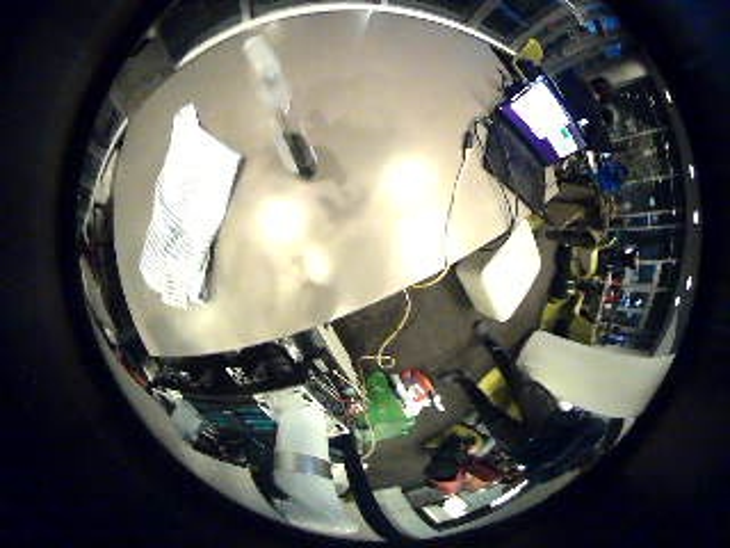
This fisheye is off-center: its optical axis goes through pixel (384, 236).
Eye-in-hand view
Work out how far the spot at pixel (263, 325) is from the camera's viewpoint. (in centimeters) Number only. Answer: 25.8
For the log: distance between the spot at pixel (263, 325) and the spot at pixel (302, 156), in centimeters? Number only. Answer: 31.8
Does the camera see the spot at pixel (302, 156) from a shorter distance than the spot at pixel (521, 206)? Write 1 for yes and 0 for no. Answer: 1
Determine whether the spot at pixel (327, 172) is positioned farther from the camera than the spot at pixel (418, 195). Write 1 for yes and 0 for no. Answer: 0
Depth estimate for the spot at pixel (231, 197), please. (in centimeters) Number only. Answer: 25.7
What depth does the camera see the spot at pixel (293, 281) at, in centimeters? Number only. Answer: 28.5
